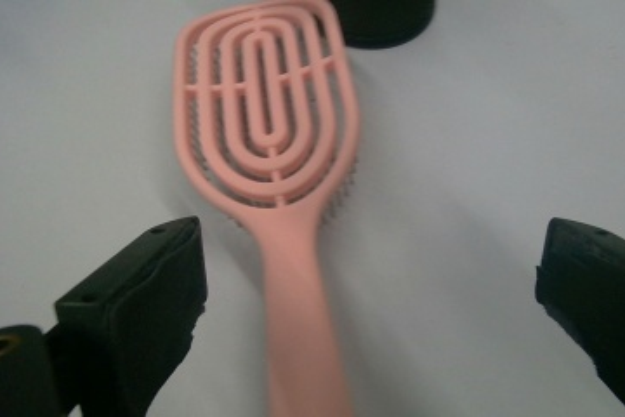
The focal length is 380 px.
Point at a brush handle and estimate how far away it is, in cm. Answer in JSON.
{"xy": [309, 388], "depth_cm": 11.4}
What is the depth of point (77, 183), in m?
0.171
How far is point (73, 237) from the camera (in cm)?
16.1
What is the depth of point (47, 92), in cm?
19.1
